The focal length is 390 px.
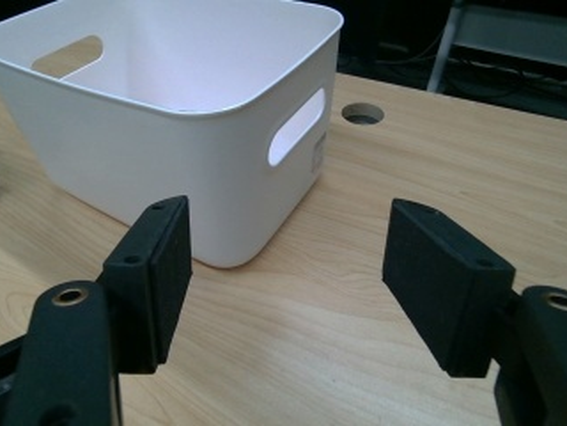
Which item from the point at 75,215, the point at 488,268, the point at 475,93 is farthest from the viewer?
the point at 475,93

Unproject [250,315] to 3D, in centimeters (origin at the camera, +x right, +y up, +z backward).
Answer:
(-2.4, -7.4, -27.9)

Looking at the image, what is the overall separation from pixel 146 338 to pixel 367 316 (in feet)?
0.751

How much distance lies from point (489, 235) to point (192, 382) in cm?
26.4

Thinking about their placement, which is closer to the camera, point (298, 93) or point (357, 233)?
point (298, 93)

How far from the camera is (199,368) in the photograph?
25.1 cm

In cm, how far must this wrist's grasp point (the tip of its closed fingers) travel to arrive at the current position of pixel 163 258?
4.4

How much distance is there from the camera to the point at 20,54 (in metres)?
0.318

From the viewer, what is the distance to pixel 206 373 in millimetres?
249

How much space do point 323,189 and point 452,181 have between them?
0.408 ft

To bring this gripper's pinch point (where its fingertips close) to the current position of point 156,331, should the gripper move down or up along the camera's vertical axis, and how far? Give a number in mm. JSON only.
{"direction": "down", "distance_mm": 17}

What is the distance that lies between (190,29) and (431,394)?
0.373 meters

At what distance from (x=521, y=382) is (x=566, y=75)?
2.180 m

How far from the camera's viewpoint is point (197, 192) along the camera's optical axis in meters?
0.237

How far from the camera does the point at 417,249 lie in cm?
9.1

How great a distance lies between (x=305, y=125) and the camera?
0.366 meters

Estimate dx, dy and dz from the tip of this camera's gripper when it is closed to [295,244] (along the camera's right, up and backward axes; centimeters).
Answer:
(0.8, -2.0, -21.3)

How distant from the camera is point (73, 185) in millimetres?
328

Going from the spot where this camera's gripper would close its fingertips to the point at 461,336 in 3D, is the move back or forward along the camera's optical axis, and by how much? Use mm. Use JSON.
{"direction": "back", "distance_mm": 34}

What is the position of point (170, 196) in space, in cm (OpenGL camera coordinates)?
(-7.5, 1.1, -25.3)

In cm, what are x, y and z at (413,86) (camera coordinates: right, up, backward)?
(60.3, 59.0, -183.4)

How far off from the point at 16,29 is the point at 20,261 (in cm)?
19.7

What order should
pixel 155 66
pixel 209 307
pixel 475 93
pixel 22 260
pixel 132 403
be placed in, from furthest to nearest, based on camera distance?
pixel 475 93
pixel 155 66
pixel 22 260
pixel 209 307
pixel 132 403

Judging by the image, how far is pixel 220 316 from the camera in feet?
0.910

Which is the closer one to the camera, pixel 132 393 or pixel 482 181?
pixel 132 393

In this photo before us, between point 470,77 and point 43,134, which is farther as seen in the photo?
point 470,77

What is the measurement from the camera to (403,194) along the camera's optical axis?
0.369m
